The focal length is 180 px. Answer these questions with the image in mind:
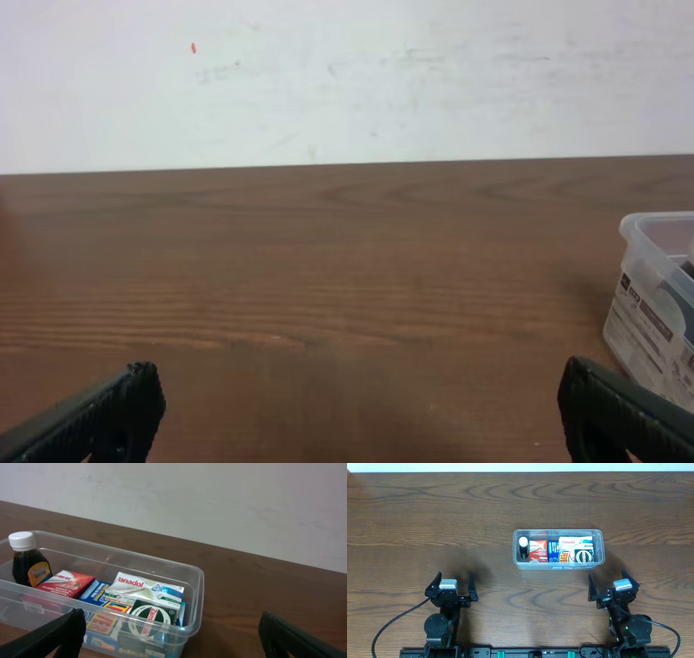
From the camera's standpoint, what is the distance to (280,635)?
0.254ft

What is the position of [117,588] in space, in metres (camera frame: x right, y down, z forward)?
(-0.092, 0.049, 0.293)

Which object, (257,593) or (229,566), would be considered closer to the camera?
(257,593)

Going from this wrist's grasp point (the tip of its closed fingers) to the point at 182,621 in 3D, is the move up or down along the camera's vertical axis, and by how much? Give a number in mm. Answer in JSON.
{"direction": "down", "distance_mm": 55}

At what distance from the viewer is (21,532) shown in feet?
0.863

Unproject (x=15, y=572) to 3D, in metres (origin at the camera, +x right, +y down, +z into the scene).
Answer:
(-0.240, 0.019, 0.268)

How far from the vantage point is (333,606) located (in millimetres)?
413

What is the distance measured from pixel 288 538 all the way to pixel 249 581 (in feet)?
0.793

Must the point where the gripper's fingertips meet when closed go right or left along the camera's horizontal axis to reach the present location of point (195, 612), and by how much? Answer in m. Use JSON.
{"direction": "right", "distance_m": 0.027}

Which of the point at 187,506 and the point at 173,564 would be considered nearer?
the point at 173,564

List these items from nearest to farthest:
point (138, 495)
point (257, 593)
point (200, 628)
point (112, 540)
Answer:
point (200, 628) < point (257, 593) < point (112, 540) < point (138, 495)

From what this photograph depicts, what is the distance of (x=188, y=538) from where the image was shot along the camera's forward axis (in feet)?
2.033

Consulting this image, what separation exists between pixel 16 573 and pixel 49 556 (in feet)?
0.232

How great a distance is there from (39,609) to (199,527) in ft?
1.590

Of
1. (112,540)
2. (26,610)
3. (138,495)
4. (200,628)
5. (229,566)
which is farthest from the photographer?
(138,495)

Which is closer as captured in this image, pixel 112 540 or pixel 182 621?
pixel 182 621

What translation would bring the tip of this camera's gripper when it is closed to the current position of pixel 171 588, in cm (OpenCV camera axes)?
(-0.1, 1.4, 20.6)

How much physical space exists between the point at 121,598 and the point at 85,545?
118 mm

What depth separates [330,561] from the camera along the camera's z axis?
572 millimetres

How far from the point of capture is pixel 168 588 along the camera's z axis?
298 millimetres

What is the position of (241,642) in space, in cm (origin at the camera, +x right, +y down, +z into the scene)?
(11.6, 13.8, 28.9)

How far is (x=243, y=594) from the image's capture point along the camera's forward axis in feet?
1.312

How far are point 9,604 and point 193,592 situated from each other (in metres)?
0.262

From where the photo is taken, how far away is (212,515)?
1.861 feet

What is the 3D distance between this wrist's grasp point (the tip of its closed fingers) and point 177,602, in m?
0.183

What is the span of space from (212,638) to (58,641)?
0.860 ft

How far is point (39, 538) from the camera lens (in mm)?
311
